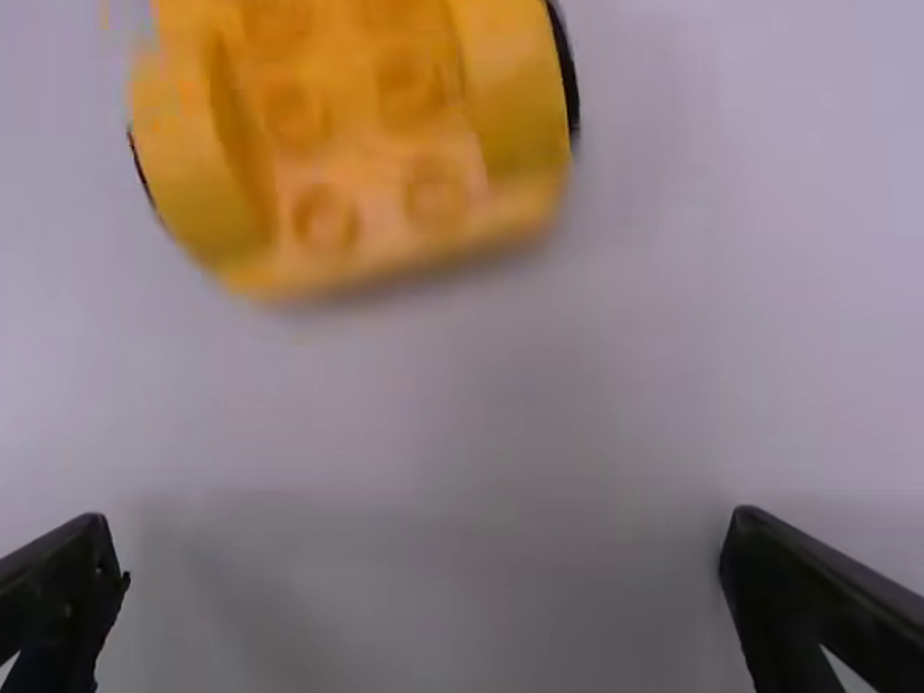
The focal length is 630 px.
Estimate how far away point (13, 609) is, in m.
0.072
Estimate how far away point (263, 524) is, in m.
0.108
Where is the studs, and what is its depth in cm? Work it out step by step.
Pixel: (434, 193)
Opposite edges: (436, 158), (436, 231)
Apparent span = 231 − 158 = 73 px
Actual span ≈ 1.0 cm
Distance from the camera = focal length × actual span / apparent span = 630 × 1.0 / 73 = 8.6 cm
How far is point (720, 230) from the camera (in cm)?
10.3
